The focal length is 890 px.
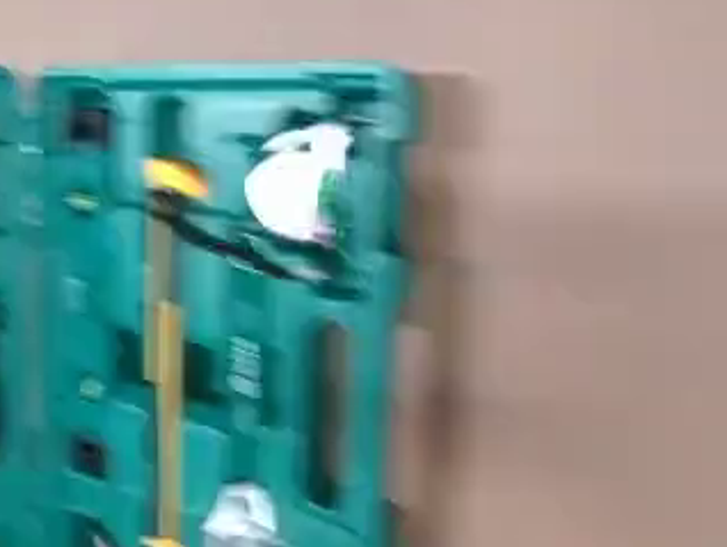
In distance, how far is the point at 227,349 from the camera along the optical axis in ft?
1.600

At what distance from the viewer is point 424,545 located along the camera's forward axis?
46.9cm

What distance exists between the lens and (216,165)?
0.485 meters

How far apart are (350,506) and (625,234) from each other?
0.633 ft

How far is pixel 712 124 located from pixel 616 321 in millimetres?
94

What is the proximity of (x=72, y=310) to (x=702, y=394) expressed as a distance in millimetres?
371

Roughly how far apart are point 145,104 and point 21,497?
0.279 metres

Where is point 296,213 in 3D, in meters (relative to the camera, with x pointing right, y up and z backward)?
(-0.035, 0.030, -0.458)

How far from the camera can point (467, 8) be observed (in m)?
0.431

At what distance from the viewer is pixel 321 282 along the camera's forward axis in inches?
17.83

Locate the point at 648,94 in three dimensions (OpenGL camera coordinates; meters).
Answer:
(0.123, 0.077, -0.391)

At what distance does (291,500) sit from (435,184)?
0.184 meters

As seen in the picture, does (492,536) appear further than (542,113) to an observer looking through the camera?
Yes

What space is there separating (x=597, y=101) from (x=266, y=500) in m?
0.267

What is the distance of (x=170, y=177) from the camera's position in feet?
1.645

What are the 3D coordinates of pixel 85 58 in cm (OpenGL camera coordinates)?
(-17.7, 13.7, -56.7)

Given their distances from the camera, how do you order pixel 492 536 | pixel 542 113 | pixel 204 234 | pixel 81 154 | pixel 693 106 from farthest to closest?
pixel 81 154
pixel 204 234
pixel 492 536
pixel 542 113
pixel 693 106

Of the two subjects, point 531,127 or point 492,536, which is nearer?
point 531,127

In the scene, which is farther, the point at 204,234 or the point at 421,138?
the point at 204,234

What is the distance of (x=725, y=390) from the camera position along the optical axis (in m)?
0.384

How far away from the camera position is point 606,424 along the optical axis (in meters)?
0.413

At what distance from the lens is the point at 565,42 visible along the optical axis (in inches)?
16.03

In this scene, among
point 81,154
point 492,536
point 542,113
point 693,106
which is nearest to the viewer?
point 693,106
